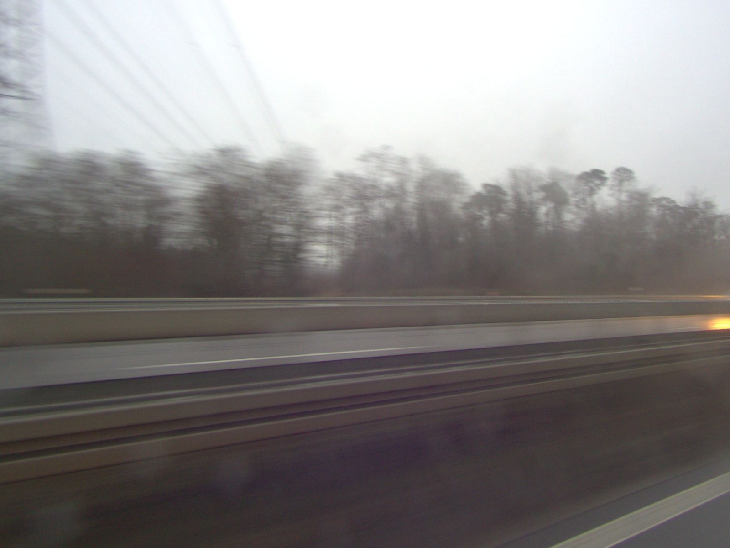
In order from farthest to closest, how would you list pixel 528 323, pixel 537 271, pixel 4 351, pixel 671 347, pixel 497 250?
pixel 497 250, pixel 537 271, pixel 671 347, pixel 528 323, pixel 4 351

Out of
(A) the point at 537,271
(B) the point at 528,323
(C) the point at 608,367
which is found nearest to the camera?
(B) the point at 528,323

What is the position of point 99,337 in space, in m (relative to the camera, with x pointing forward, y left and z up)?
(2.63, 1.52, -0.35)

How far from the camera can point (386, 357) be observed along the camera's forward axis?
4.28m

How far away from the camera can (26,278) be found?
2557 mm

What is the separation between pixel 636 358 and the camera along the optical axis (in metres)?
4.99

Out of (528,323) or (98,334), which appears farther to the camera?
(528,323)

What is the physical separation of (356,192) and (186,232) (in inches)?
1512

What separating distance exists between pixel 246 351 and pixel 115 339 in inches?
30.7

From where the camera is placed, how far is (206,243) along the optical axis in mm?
29814

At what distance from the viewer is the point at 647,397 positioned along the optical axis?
509 cm

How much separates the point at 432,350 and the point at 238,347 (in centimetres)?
218

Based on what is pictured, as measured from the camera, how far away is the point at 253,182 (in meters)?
27.6

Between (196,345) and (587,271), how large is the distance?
61.3 metres

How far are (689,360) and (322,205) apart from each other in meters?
30.6

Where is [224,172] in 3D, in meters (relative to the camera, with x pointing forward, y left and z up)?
(29.06, 8.95, 6.21)

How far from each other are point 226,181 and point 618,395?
27.7 m

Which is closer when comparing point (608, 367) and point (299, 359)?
point (299, 359)

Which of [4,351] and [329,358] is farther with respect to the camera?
[329,358]

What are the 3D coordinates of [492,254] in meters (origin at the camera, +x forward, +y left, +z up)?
(58.59, -16.77, 2.49)

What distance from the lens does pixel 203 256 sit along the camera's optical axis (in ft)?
98.0

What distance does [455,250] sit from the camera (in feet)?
178

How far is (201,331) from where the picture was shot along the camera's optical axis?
9.52 feet
